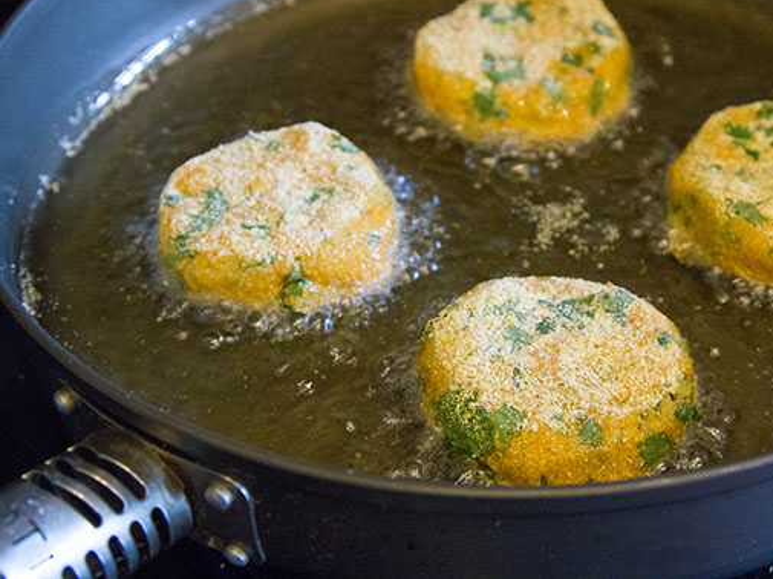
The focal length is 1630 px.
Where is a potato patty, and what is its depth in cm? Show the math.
Location: (557, 382)
Endpoints: (417, 360), (695, 400)
Span in the image = sqrt((695 - 417)^2 + (400 - 360)^2) = 281 px
Physical span ≈ 7.0 cm
Depth = focal length * physical span / span in the image = 1630 * 7.0 / 281 = 40.6 cm
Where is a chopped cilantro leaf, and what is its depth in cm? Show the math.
Location: (464, 423)
Endpoints: (444, 392), (484, 454)
Span in the image = sqrt((484 - 444)^2 + (454 - 392)^2) = 74 px
Physical span ≈ 1.8 cm
Depth = focal length * physical span / span in the image = 1630 * 1.8 / 74 = 39.6 cm
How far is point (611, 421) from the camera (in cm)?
39.4
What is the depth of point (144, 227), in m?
0.465
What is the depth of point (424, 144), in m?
0.492
